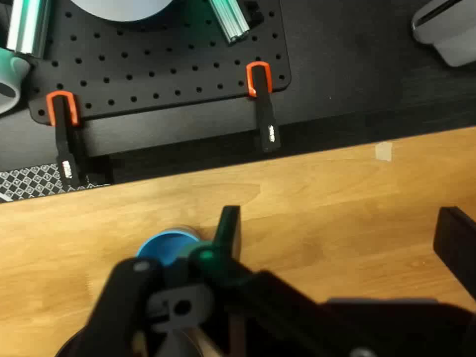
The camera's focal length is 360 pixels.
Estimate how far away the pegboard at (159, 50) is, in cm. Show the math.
Actual size ≈ 28.8 cm
Endpoints: (34, 63), (284, 38)
Size in the image = √((284 − 34)² + (63 − 38)²) = 251 px
Depth = focal length × actual size ÷ size in the image = 360 × 28.8 ÷ 251 = 41.3 cm
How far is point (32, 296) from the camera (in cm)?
43.3
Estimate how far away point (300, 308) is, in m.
0.085
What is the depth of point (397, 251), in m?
0.498
